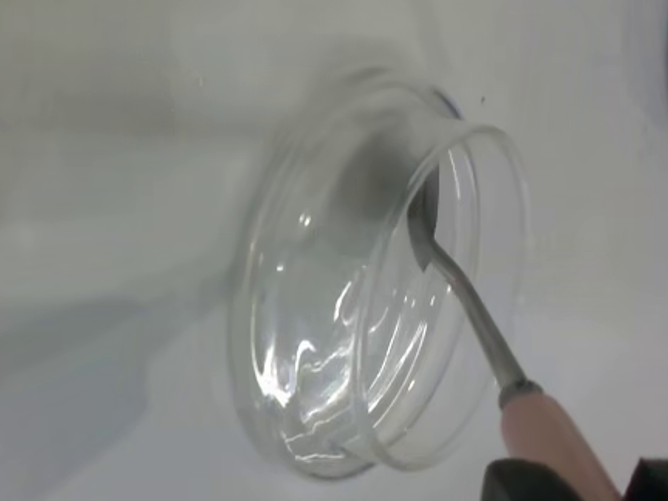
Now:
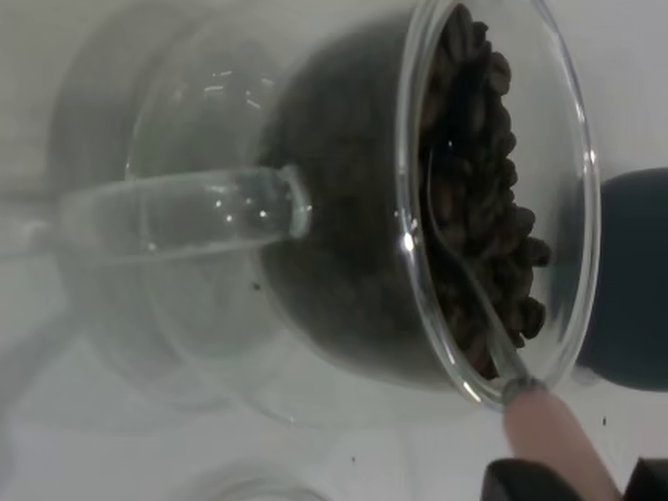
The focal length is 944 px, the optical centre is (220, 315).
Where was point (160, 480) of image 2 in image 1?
[295, 33]
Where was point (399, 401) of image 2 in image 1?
[525, 58]
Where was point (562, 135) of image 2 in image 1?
out of view
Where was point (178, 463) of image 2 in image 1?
[316, 22]
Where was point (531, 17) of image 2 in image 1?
out of view
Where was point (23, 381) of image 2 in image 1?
out of view
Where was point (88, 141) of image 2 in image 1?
out of view
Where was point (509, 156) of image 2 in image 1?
out of view
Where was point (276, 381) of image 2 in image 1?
out of view
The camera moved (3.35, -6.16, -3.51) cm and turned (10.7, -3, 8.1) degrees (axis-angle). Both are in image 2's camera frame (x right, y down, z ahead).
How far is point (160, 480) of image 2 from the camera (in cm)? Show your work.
In image 1: (295, 33)
Lens distortion: small
With the camera's turn undone = (295, 33) rotated by (-10.7, 3, -8.1) degrees = (314, 205)
Disparity in y = 205 - 480 = -275 px
Pixels from centre = 205 - 315 = -110 px
Depth = (focal length * move down - pixels from centre * move ahead) / disparity = (944 * (-6.16) - (-110) * (-3.51)) / (-275) = (-5815.04 - 386.1) / (-275) = -6201.14 / (-275) = 22.5 cm
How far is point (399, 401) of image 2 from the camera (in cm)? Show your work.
In image 1: (525, 58)
Lens distortion: small
With the camera's turn undone = (525, 58) rotated by (-10.7, 3, -8.1) degrees = (542, 194)
Disparity in y = 194 - 401 = -207 px
Pixels from centre = 194 - 315 = -121 px
Depth = (focal length * move down - pixels from centre * move ahead) / disparity = (944 * (-6.16) - (-121) * (-3.51)) / (-207) = (-5815.04 - 424.71) / (-207) = -6239.75 / (-207) = 30.1 cm
